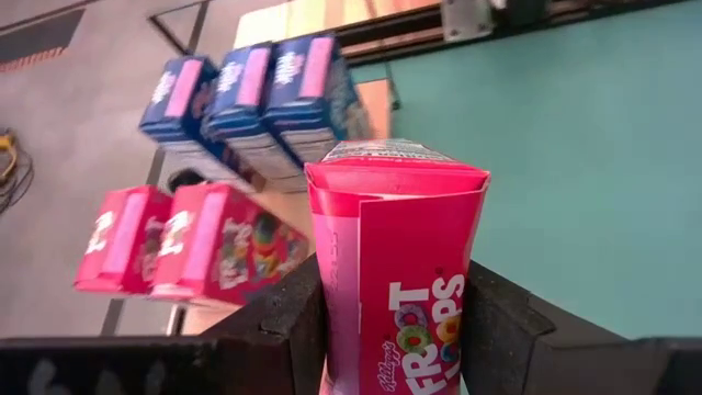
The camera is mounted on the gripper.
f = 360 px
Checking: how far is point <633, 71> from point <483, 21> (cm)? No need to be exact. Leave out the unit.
16
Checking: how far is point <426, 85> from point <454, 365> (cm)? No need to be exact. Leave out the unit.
37
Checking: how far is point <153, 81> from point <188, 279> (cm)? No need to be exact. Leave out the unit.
225
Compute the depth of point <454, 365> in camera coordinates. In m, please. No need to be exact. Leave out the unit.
0.08
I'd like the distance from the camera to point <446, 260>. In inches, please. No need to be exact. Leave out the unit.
3
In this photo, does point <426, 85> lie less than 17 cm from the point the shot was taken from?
Nope
